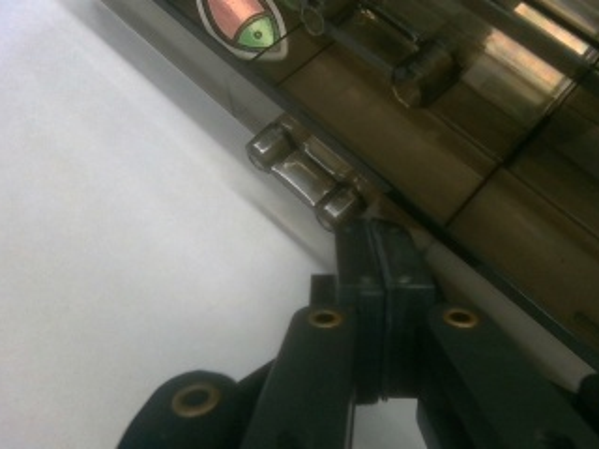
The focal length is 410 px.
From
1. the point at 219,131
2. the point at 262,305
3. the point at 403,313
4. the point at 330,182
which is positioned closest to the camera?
the point at 403,313

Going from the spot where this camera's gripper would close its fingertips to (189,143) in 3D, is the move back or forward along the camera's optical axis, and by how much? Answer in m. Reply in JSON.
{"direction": "forward", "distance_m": 0.024}

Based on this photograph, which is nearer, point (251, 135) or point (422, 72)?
point (422, 72)

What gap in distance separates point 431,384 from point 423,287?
1.7 cm

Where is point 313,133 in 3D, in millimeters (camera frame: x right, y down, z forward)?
(3, -21, 93)

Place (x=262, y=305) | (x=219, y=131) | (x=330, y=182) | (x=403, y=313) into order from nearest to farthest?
(x=403, y=313) → (x=330, y=182) → (x=262, y=305) → (x=219, y=131)

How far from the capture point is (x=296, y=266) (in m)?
0.120

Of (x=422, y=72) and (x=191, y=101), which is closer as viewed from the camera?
(x=422, y=72)

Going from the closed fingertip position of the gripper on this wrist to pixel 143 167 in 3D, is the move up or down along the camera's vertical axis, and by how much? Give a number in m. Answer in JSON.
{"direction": "up", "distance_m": 0.025}

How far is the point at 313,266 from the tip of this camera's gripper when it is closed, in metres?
0.017

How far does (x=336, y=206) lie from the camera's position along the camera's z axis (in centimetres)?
9.2

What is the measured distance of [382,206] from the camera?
9.2 cm

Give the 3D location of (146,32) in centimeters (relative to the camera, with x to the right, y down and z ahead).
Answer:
(-5.2, -6.6, 14.3)

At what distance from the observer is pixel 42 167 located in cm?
13.2

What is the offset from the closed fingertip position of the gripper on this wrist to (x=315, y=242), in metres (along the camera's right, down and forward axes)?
(-0.013, -0.001, 0.011)

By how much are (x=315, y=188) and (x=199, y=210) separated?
4.7 centimetres

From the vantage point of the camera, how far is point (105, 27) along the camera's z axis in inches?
5.98

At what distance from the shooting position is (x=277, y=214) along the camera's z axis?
0.126 metres

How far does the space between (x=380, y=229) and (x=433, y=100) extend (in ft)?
0.096

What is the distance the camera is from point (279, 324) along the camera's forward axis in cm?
11.4

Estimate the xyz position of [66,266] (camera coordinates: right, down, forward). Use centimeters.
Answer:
(-6.6, 1.2, 12.1)

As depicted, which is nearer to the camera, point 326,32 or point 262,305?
point 326,32

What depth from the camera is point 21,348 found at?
0.113 meters

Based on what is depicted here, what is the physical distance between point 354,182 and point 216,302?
54mm

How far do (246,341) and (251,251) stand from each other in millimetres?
26

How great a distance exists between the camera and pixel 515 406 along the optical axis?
48 mm

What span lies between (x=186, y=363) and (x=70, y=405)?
0.030 metres
